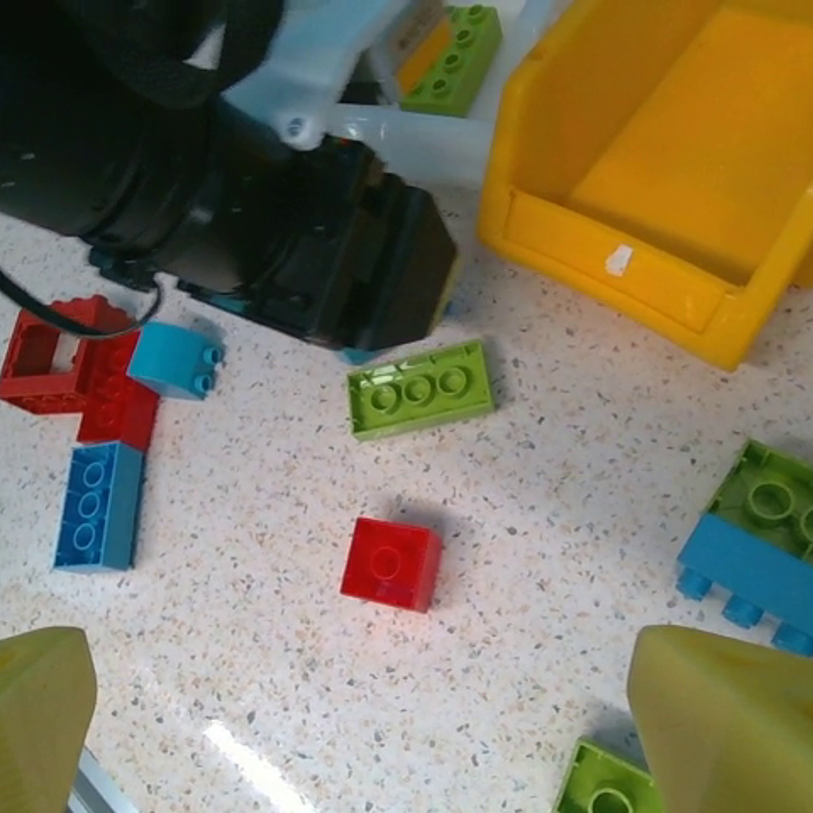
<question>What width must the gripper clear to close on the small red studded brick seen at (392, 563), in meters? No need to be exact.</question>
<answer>0.04 meters.</answer>
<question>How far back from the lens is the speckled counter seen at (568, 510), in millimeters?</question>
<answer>263 millimeters.</answer>
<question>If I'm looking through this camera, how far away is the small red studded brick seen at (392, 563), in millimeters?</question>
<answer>260 millimeters.</answer>
